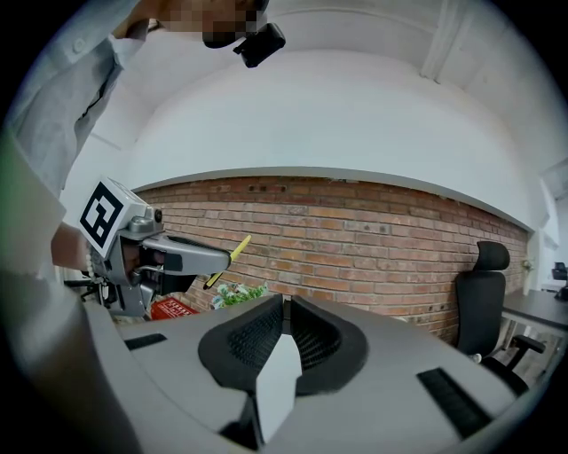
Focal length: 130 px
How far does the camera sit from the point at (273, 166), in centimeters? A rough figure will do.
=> Roughly 64 cm.
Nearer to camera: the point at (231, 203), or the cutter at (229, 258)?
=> The cutter at (229, 258).
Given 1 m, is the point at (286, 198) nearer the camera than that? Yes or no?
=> yes
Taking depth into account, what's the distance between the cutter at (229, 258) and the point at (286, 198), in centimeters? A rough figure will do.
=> Roughly 63 cm in a straight line.
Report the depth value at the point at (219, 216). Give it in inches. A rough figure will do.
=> Estimated at 33 in.
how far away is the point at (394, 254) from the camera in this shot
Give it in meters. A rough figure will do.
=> Approximately 0.58 m.
